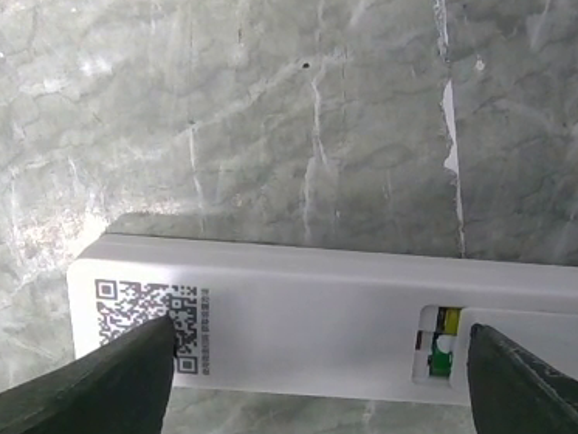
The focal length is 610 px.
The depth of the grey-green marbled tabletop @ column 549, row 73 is 14.9 cm.
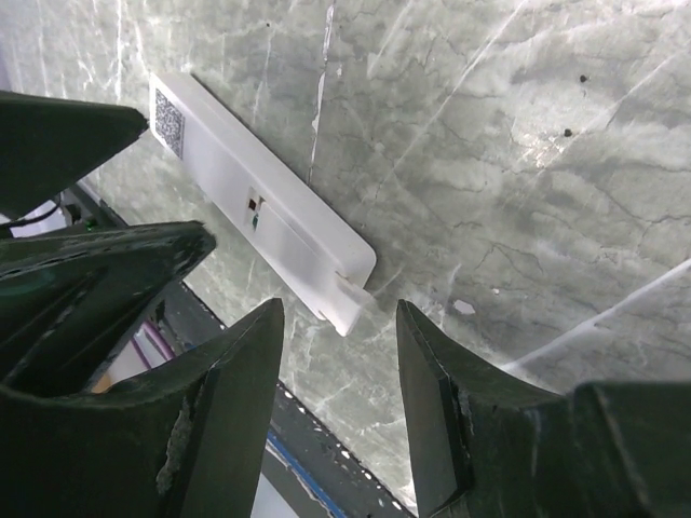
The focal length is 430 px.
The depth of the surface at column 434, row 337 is 10.5 cm.
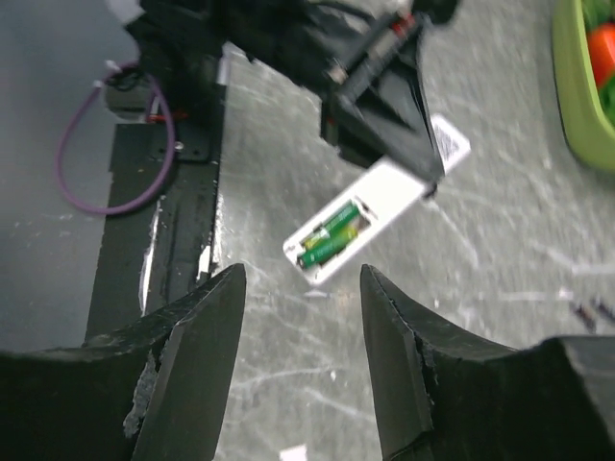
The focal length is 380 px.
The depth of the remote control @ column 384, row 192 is 25.3 cm.
